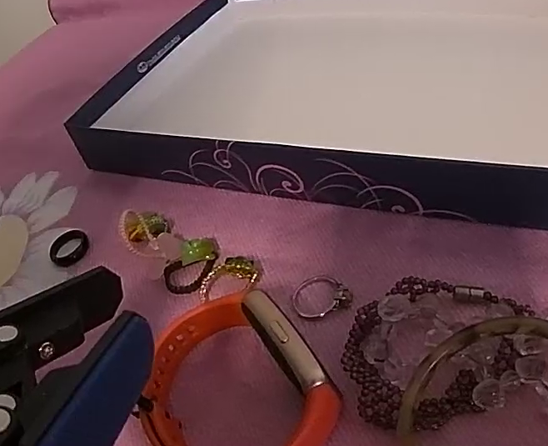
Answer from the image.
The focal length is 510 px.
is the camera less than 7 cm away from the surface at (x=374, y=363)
No
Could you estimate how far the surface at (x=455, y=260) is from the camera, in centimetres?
17.6 cm
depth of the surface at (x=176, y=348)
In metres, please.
0.177 m
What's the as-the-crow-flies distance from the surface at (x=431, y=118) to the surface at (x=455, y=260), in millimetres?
87 mm
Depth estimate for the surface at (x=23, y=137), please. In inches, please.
14.0 in
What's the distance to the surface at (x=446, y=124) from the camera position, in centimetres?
22.8 cm
